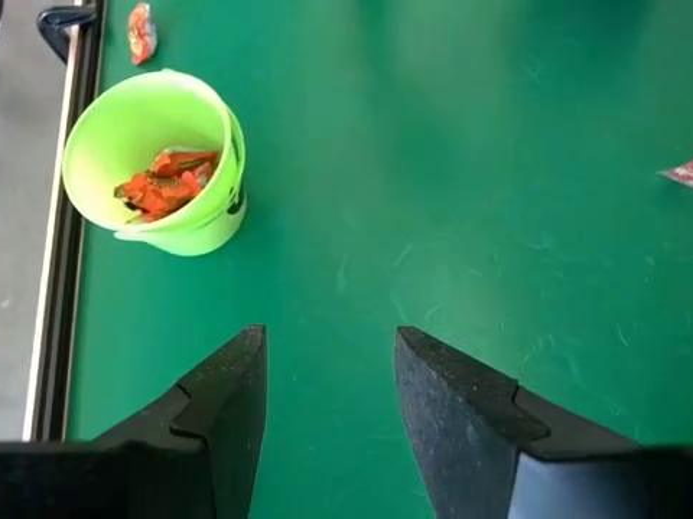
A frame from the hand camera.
(1) I'd like to know the vertical offset, gripper frame, from my fingers' line to the lime green bucket-like basket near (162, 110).
Solution: 4.2 centimeters up
